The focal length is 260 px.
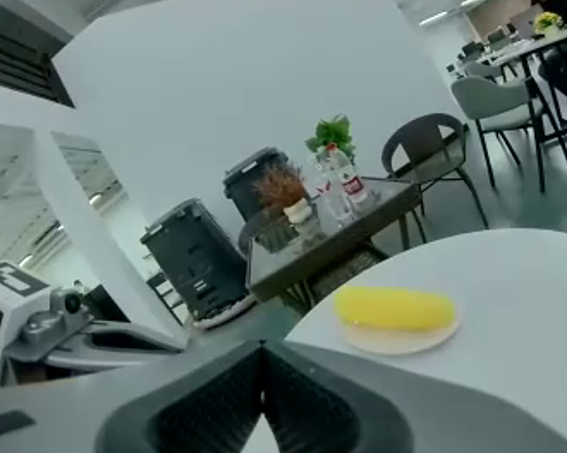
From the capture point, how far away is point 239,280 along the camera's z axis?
7.302ft

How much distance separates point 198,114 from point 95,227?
1513 millimetres

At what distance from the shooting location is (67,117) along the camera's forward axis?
2181mm

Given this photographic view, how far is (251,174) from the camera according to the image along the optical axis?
2022 millimetres

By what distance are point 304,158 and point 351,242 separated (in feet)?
6.62

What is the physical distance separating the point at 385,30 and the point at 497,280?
11.136ft

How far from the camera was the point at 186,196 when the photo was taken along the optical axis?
261.1 cm

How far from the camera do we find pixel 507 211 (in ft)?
4.25

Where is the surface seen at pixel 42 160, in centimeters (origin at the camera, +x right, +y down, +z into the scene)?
(-204.9, -55.5, 165.9)

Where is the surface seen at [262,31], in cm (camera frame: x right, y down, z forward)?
(-21.3, -212.2, 240.5)

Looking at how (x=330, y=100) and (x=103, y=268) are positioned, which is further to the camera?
(x=330, y=100)

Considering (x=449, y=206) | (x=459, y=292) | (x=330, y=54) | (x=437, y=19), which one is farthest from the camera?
(x=437, y=19)

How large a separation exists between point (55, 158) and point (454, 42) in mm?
7933

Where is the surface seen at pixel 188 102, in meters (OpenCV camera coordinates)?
(-0.999, -1.318, 2.464)

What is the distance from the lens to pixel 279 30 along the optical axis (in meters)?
2.42

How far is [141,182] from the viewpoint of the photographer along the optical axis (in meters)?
2.57

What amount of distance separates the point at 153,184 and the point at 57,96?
183.6 cm

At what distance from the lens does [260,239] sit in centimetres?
125.4

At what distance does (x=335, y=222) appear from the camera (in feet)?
2.87

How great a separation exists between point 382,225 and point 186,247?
170.9 centimetres

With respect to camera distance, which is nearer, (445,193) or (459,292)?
(459,292)

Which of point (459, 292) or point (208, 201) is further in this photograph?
point (208, 201)

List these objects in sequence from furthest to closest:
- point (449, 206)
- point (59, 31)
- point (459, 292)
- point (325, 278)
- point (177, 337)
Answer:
point (59, 31)
point (177, 337)
point (449, 206)
point (325, 278)
point (459, 292)
